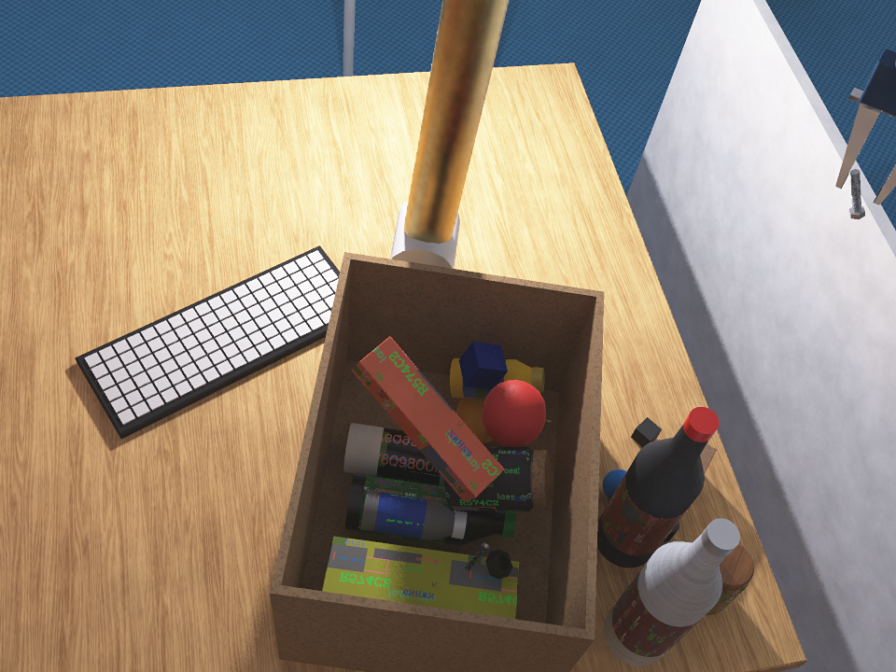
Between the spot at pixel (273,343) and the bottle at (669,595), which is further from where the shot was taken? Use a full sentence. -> When the bottle at (669,595) and the spot at pixel (273,343) are compared by camera distance, the farther is the spot at pixel (273,343).
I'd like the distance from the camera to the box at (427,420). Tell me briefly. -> The box at (427,420) sits 101.4 centimeters from the camera.
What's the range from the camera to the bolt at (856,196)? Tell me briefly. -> The camera depth at the bolt at (856,196) is 108.2 centimeters.
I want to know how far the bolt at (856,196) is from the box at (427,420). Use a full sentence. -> A string stretched from the bolt at (856,196) to the box at (427,420) would measure 53.3 centimeters.
